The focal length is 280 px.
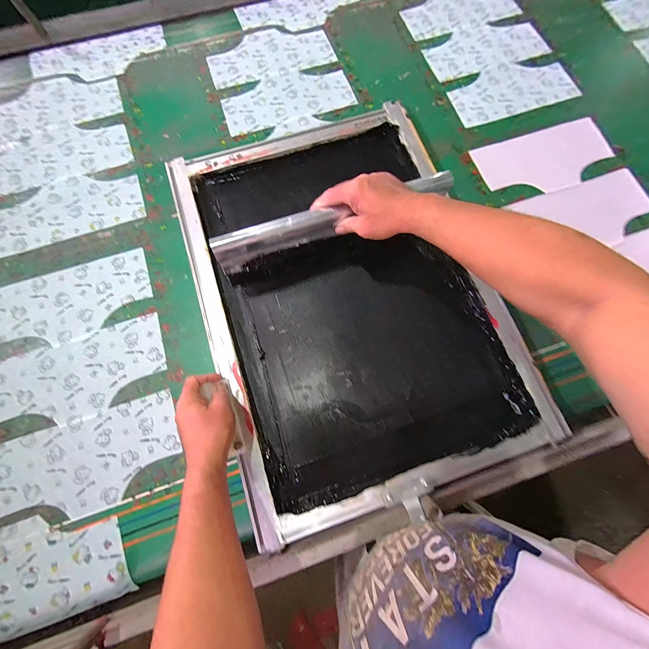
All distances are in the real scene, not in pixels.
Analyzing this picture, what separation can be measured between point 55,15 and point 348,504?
1358 millimetres

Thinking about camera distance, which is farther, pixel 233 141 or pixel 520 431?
pixel 233 141

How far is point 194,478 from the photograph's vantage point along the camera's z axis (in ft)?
1.11

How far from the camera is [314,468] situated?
0.46 meters

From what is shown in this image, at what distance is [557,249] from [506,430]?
318mm

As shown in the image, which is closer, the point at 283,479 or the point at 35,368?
the point at 283,479

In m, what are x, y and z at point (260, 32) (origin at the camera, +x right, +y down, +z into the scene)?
(-0.172, -0.788, 0.741)

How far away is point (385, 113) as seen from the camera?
63.7 centimetres

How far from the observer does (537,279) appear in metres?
0.29

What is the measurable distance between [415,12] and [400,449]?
112.2 cm

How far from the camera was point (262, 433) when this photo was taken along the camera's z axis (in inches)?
18.88

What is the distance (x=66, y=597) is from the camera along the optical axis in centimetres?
43.1

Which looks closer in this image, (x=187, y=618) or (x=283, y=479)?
(x=187, y=618)

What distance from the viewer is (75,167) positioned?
627 mm

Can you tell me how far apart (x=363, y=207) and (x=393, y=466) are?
1.335 ft

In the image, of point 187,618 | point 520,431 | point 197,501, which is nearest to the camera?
point 187,618

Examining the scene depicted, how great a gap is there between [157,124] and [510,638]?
3.250 feet

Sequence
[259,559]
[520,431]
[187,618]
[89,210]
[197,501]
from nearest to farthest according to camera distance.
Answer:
[187,618], [197,501], [259,559], [520,431], [89,210]

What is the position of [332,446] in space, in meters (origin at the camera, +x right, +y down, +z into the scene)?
(0.013, 0.209, 0.472)

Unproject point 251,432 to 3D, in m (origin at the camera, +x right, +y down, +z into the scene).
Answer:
(-0.122, 0.180, 0.459)

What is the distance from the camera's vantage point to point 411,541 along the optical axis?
1.144ft

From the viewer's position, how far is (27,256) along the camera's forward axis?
1.859 feet

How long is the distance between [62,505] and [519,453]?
2.516 feet
